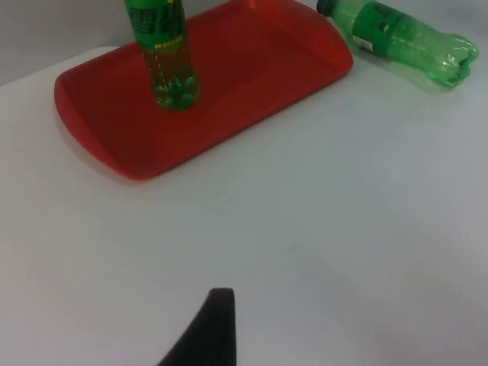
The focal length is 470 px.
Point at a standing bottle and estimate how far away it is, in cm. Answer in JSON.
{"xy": [164, 53], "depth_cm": 54.2}
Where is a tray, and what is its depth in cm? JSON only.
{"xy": [252, 76], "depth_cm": 64.6}
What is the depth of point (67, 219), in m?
0.515
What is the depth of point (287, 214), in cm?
49.4
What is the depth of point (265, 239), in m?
0.476
